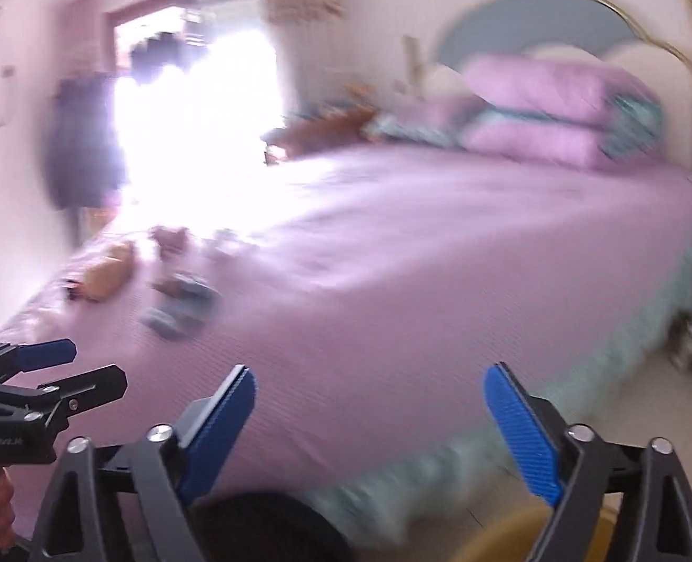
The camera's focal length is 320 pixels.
1. What's the distance between the point at (x=426, y=7) and the point at (x=258, y=114) in metres? Just the number.
1.70
2. Give the depth of the point at (x=224, y=92) relative to the camera. [metres] Just the number.
2.35
3. How far into the scene is the point at (x=362, y=97), counting from the camera in metres? Just the number.
2.46
4. What's the distance from my viewpoint to the point at (x=585, y=198) in metres? Just the number.
0.46
5. how far apart the point at (x=430, y=359) and the point at (x=224, y=92)
[metres] Just the number.
2.94
6. Tell me if the point at (x=258, y=114) is farther away than the point at (x=430, y=359). Answer yes or no.
Yes
7. how far is it the point at (x=585, y=198) to the point at (x=362, y=97)
[metres] Just the number.
2.47
8. Estimate the distance between the camera and the point at (x=534, y=526). [metres] Just the number.
0.28
